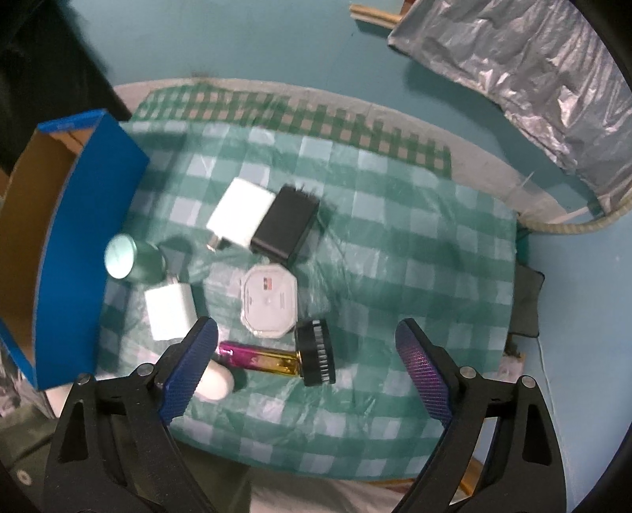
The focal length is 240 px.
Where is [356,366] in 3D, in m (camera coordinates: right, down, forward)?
(0.051, 0.112, 0.224)

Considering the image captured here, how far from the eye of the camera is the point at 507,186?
2.297ft

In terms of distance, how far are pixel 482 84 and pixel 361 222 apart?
492mm

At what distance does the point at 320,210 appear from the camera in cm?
25.4

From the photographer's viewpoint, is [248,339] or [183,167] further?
[183,167]

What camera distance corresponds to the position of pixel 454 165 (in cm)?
73.4

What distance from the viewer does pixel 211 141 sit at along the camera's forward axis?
0.27m

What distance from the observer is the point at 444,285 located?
0.24 meters

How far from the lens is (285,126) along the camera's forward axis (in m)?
0.64

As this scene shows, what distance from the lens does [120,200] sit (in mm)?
227

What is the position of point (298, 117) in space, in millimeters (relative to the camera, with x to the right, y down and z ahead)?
(-22, -412, 646)

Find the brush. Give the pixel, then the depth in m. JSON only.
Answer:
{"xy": [316, 351], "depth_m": 0.174}

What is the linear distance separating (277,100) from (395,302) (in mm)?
695

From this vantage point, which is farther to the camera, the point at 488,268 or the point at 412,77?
the point at 412,77

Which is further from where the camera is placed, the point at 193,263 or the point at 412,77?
the point at 412,77

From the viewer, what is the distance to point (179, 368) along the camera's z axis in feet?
0.24

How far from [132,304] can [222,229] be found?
14.8 cm

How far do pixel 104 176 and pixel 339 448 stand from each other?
0.39 meters
